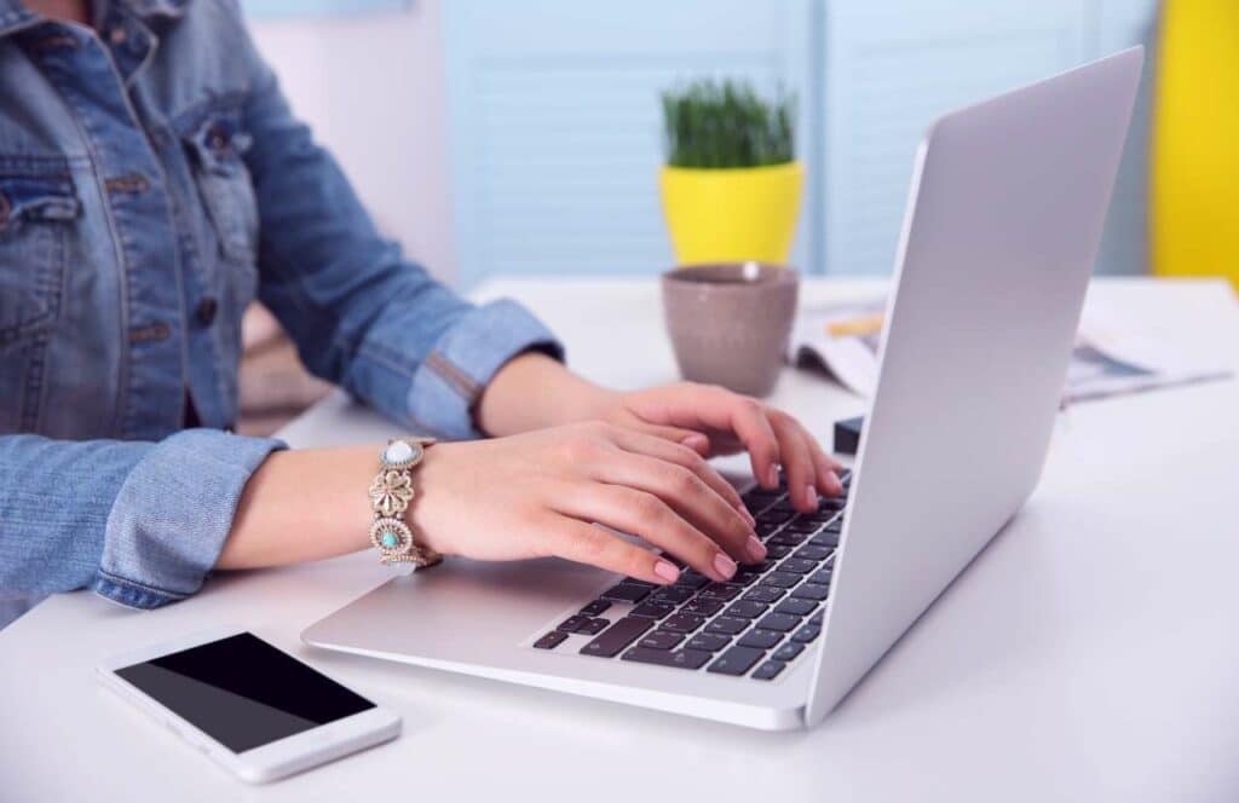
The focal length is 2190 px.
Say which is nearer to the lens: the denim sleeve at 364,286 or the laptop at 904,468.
The laptop
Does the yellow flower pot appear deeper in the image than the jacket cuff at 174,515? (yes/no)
Yes
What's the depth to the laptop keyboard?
Approx. 0.918 metres
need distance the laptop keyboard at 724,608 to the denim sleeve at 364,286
Approx. 0.543 metres
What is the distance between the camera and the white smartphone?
Approx. 0.870 metres
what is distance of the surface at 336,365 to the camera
Approx. 1.366 metres
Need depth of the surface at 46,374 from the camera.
Approx. 1.209 metres
